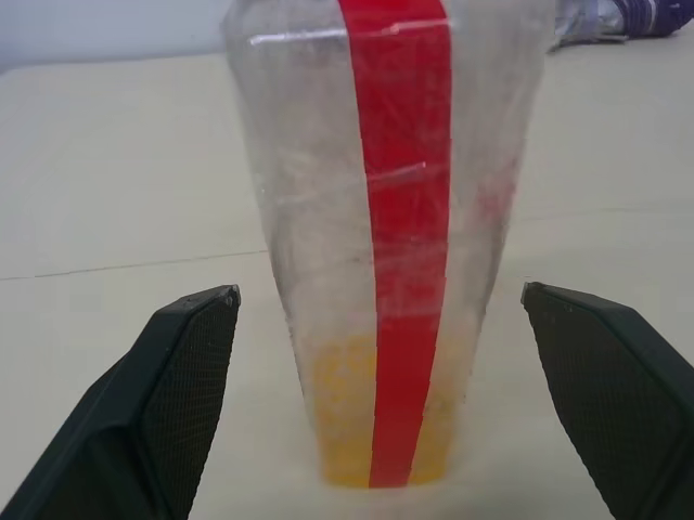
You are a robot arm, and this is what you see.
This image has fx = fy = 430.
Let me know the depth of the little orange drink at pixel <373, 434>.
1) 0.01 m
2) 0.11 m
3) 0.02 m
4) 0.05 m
2
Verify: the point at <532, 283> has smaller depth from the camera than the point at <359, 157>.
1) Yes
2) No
2
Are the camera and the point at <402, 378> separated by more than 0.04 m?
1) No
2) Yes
2
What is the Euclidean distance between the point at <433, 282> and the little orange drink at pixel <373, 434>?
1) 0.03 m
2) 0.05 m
2
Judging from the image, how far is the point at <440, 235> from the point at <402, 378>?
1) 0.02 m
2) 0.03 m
2
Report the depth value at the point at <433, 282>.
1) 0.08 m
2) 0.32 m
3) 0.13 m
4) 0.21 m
1
